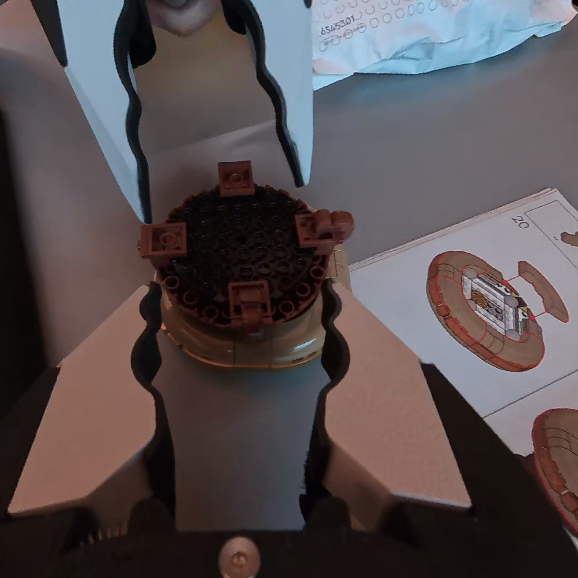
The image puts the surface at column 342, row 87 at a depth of 29cm.
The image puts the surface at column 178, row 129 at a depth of 25cm.
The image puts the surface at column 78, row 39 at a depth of 13cm.
